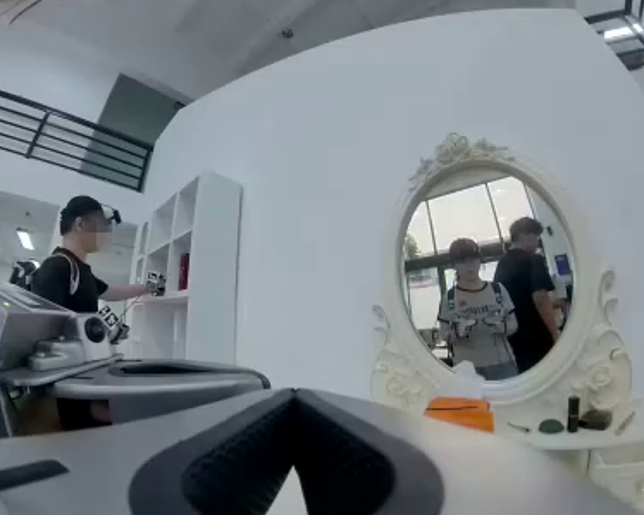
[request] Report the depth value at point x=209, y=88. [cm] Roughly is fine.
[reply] 405 centimetres
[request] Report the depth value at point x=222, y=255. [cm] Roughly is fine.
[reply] 122 centimetres
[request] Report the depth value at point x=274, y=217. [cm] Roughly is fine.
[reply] 117 centimetres
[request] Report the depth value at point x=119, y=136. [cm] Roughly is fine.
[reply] 322 centimetres
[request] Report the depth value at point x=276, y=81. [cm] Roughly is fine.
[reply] 145 centimetres
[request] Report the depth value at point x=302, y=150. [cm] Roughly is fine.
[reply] 114 centimetres
